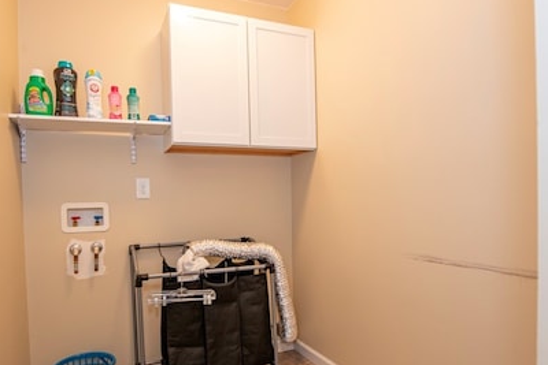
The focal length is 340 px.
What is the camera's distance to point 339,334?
6.46 ft

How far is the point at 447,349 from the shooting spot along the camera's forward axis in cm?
140

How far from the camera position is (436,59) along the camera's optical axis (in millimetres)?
1510

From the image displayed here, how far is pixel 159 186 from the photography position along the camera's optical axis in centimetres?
206

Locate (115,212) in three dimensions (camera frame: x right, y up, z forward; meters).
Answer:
(-0.97, -0.19, 1.92)

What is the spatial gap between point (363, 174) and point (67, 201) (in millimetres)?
1653

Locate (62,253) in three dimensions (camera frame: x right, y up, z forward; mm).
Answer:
(-1228, -412, 1774)

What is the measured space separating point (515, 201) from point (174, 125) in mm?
1504

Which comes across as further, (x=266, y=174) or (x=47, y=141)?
(x=266, y=174)

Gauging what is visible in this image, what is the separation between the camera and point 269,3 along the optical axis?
2493mm

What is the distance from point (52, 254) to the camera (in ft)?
5.74

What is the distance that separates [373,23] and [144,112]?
1.34 metres

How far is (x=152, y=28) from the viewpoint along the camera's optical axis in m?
2.12

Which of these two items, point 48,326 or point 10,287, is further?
point 48,326

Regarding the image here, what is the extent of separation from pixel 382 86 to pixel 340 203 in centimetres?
64

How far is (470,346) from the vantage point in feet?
4.34

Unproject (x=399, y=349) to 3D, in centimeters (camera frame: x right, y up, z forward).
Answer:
(59, -80, 160)

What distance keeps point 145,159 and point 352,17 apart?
140cm

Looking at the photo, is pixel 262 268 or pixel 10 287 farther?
pixel 262 268

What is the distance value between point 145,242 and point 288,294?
3.06ft

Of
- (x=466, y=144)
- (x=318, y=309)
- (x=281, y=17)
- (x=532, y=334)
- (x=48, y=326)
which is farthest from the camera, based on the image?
(x=281, y=17)

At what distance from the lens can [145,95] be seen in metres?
2.06

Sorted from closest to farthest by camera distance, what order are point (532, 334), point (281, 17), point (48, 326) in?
1. point (532, 334)
2. point (48, 326)
3. point (281, 17)
